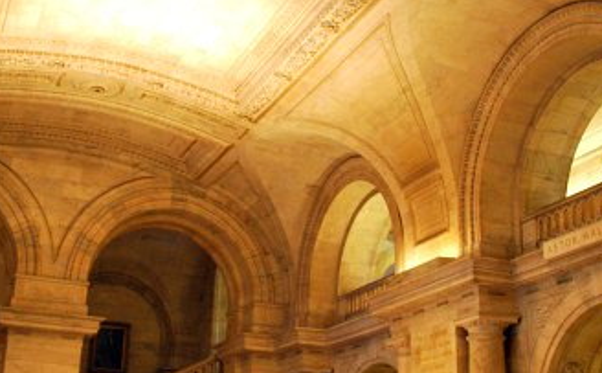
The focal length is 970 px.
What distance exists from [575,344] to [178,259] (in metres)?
11.3

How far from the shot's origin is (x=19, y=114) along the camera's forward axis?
47.6 feet

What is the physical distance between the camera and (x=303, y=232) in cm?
1596

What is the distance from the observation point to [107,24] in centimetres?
1183

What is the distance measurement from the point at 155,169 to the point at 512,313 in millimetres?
6956

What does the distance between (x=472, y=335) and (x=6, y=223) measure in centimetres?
756

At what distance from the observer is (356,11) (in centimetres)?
1080

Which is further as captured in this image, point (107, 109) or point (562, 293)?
point (107, 109)

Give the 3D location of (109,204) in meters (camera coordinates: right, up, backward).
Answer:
(-3.06, -0.29, -15.43)

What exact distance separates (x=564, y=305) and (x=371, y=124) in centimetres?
353

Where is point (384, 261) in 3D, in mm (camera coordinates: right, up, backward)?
(1430, -1291, -16780)

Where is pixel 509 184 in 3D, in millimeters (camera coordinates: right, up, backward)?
(2473, 23, -11665)

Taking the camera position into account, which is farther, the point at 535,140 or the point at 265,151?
the point at 265,151

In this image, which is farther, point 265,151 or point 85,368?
point 85,368

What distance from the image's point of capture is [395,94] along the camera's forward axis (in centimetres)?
1188

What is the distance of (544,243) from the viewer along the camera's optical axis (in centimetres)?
1056

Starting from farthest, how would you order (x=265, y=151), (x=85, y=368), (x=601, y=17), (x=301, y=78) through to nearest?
(x=85, y=368) → (x=265, y=151) → (x=301, y=78) → (x=601, y=17)

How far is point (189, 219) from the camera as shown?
1620 cm

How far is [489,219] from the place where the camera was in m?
11.5

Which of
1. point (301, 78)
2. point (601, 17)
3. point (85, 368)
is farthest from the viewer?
point (85, 368)

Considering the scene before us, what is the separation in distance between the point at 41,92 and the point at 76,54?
1130mm

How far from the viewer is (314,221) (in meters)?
15.6

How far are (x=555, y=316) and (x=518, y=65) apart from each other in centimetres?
281
